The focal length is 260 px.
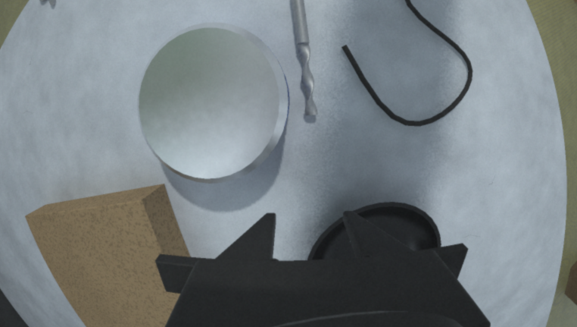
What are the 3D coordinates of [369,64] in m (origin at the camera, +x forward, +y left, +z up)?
(0.145, -0.050, 0.061)

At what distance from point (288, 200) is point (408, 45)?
0.423 feet

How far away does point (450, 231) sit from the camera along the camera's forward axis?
0.173 m

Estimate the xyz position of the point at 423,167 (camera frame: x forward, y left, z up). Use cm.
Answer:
(16.0, -9.3, -0.3)

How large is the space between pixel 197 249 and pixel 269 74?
0.140m

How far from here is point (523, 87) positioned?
0.462ft

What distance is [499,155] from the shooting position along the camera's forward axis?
0.156 metres

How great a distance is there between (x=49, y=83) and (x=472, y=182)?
0.364 metres

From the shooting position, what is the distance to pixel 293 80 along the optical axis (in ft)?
0.491

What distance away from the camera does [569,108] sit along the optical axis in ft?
2.375

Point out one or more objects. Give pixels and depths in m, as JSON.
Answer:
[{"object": "box", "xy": [112, 259], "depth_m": 0.151}, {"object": "can", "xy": [213, 102], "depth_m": 0.120}]

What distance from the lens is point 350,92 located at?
0.492 feet

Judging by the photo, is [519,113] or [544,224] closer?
[519,113]

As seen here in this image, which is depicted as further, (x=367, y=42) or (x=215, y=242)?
(x=215, y=242)

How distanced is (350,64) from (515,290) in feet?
1.037

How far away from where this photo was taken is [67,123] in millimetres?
160

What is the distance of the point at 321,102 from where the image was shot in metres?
0.152
